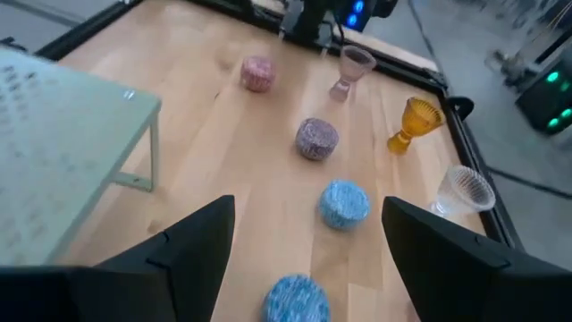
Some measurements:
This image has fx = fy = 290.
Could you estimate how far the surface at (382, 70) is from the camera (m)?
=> 0.711 m
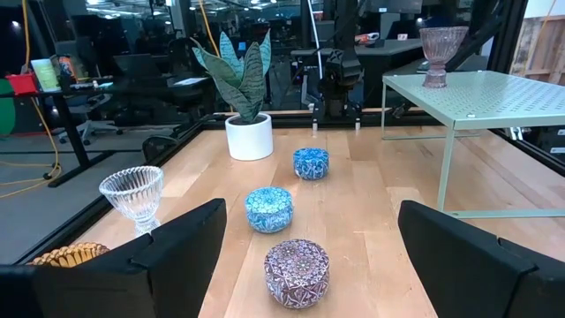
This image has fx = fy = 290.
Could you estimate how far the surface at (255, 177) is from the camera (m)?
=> 0.518 m
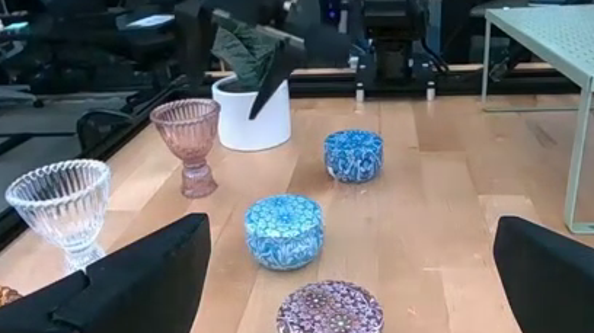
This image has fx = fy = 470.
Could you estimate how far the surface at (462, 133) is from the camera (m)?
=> 0.598 m
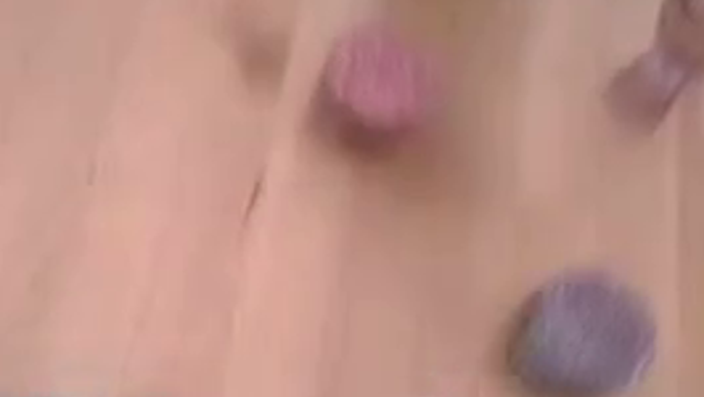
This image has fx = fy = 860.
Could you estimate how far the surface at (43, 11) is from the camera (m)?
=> 0.491 m
